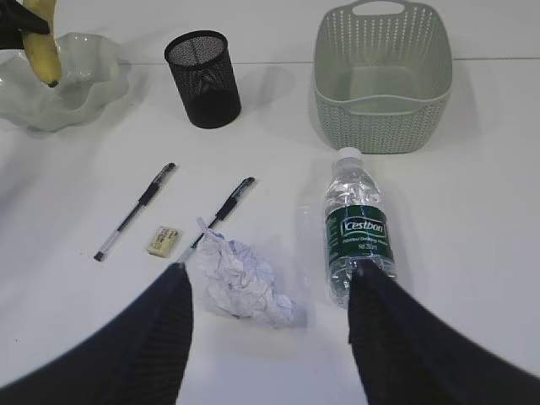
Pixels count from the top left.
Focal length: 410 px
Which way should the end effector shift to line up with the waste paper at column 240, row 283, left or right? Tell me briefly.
Pretty sure it's left.

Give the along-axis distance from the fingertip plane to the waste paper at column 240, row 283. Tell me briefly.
Looks like 20.2 centimetres.

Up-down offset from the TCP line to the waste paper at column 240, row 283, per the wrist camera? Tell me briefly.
Jog 15.8 centimetres down.

